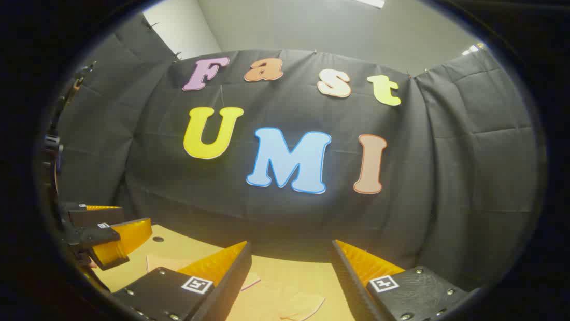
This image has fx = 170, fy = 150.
Depth estimate for point (165, 168), please. (in m) Answer in JSON. Answer: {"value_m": 0.711}
how far past point (292, 162) is point (261, 92), depth-wise
(in m) Answer in JSON. Answer: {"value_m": 0.110}
Estimate how far point (165, 168) lies from point (272, 169) in the physical scene. (in m) Answer in JSON. Answer: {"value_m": 0.583}
please estimate depth for point (272, 169)
(in m) Answer in JSON. Answer: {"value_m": 0.722}
Report the point-to-point distance between point (388, 184) and point (273, 153). (in m) Answer in JSON. Answer: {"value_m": 0.562}
distance from camera to point (388, 184) in m? Answer in JSON. Answer: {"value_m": 0.653}
